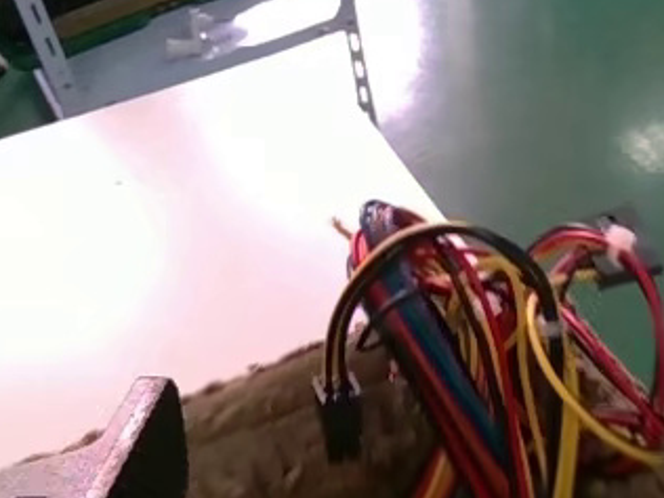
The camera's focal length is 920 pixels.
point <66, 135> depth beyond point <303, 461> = 26 inches
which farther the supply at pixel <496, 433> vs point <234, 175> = point <234, 175>
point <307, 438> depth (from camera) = 9 inches
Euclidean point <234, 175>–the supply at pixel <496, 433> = 24 inches
